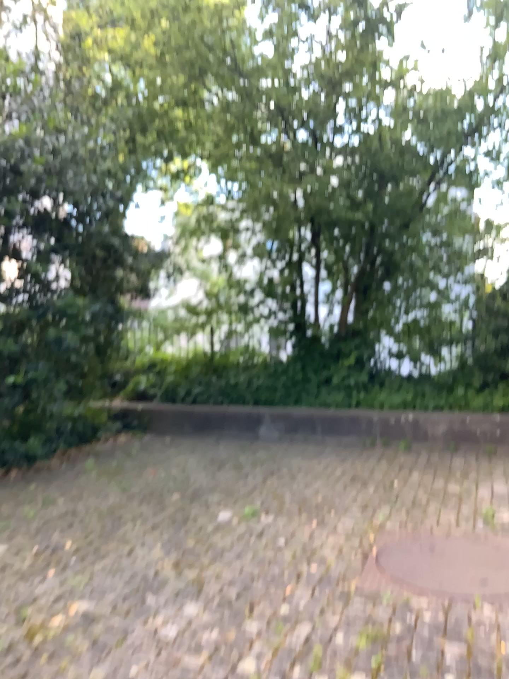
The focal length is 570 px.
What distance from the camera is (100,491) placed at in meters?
4.19

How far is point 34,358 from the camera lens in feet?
14.9

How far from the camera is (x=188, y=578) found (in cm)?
283

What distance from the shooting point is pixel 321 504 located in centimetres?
394

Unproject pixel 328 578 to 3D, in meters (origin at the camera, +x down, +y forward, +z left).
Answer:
(1.22, 2.83, -0.37)

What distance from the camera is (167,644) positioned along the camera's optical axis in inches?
88.0

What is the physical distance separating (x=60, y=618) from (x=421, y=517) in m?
2.28

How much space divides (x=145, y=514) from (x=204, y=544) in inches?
24.5

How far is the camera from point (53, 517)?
12.0 feet

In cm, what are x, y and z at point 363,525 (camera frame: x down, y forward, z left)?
(121, 356, -69)

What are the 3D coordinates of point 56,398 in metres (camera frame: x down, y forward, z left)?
(0.53, 4.55, 1.58)

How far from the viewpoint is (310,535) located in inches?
133

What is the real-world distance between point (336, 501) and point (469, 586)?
1.35 m

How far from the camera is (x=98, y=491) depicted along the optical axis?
13.8 feet

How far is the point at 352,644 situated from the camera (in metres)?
2.22
